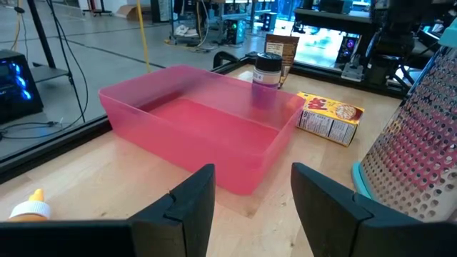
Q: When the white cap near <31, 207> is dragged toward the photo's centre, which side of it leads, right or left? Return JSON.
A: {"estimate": "right"}
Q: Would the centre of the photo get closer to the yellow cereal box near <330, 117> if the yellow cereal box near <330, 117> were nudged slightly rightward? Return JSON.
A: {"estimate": "no"}
